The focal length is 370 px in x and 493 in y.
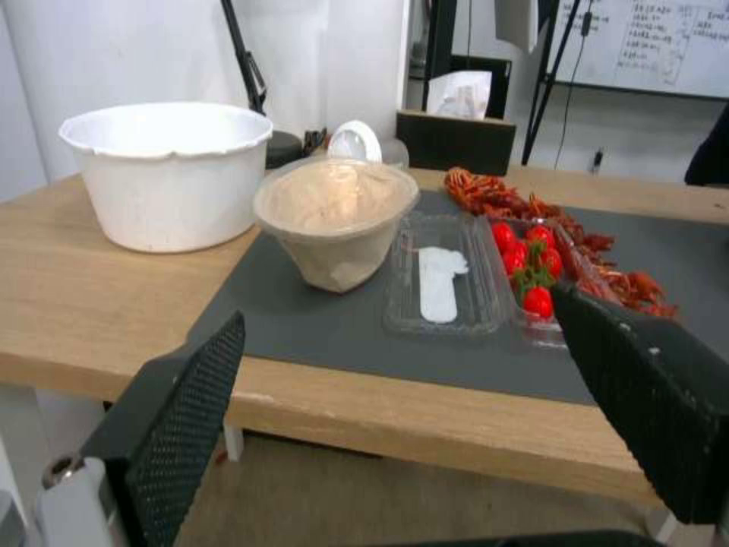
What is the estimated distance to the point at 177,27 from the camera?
32.43 inches

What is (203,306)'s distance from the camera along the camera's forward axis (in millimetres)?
346

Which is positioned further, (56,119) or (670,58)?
(670,58)

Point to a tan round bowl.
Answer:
[334, 219]

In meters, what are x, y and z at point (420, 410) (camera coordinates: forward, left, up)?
(0.262, -0.041, -0.071)

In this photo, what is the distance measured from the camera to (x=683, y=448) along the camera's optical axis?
7.1 cm

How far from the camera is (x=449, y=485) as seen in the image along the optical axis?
46.19 inches

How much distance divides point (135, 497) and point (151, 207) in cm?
36.7

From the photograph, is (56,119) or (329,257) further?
(56,119)

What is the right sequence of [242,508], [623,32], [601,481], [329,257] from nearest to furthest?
[601,481] → [329,257] → [242,508] → [623,32]

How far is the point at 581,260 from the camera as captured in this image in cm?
39.4

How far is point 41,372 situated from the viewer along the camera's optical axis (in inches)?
11.15

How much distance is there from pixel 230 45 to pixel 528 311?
0.777 m

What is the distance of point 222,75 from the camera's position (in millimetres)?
848

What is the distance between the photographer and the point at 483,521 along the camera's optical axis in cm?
109.7

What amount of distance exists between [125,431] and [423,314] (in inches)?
11.42

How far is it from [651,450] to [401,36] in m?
0.760

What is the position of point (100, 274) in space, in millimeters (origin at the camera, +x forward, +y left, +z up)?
(375, 266, 2)
